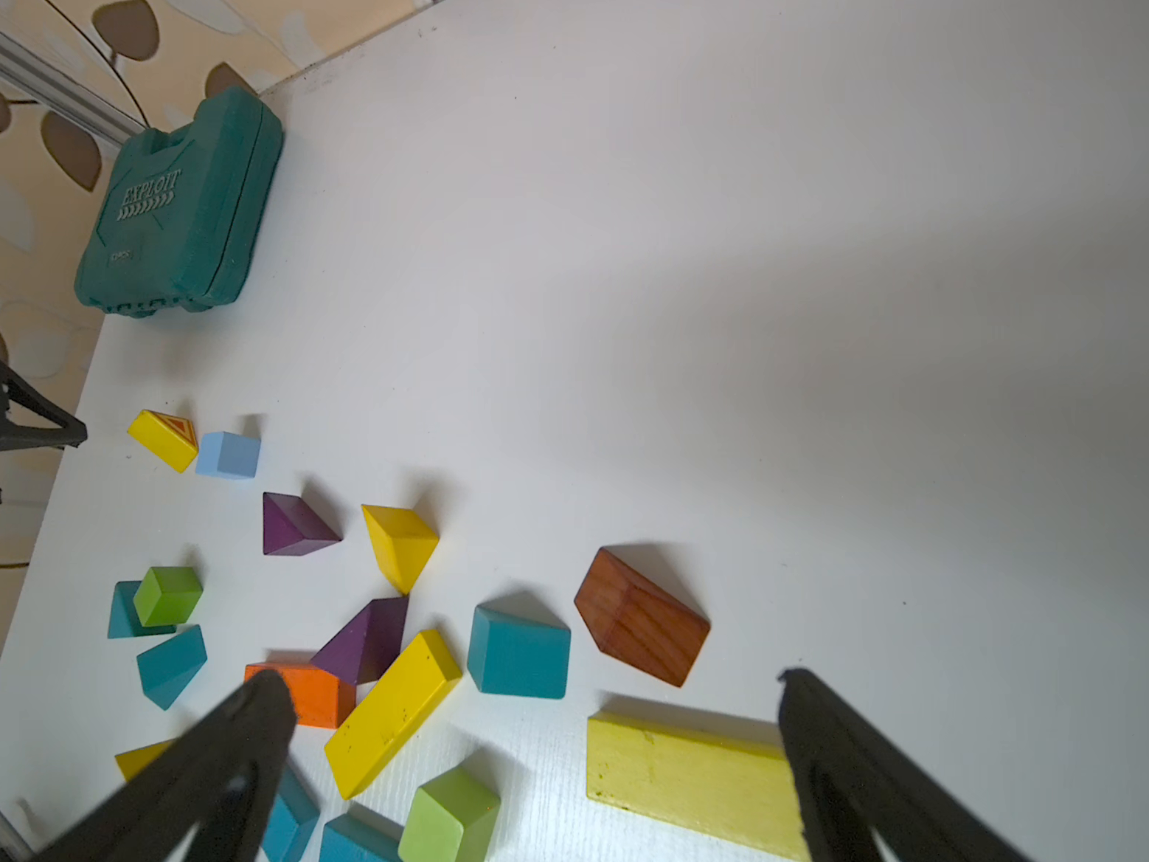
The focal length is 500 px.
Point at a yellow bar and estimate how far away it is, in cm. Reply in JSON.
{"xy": [389, 715], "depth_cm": 26.4}
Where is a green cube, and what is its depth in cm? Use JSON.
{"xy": [167, 595], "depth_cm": 36.7}
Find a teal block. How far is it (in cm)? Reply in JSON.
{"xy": [517, 647], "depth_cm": 23.2}
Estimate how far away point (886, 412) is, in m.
0.199
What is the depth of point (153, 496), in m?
0.454
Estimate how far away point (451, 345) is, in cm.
32.0
